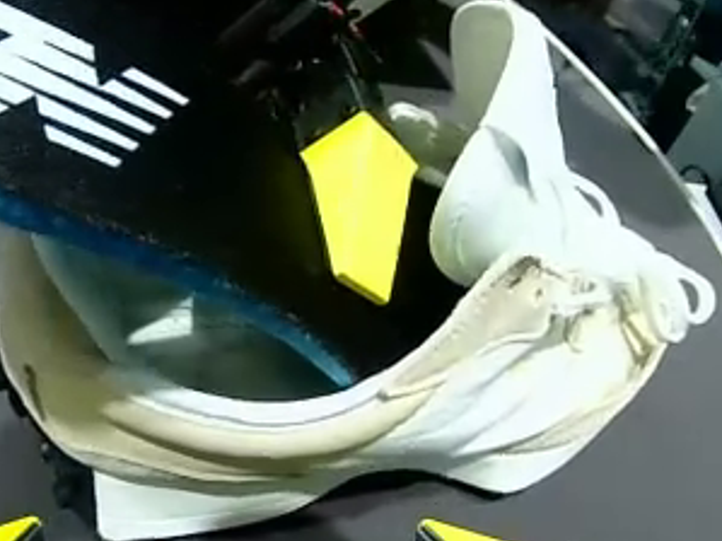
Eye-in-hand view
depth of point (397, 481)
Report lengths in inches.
7.4 inches
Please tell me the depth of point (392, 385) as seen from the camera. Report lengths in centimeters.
11.0 centimeters
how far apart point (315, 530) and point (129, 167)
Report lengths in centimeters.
15.1 centimeters
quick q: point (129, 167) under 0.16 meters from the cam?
yep
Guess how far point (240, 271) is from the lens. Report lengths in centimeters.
8.2 centimeters
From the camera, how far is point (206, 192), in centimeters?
8.4 centimeters
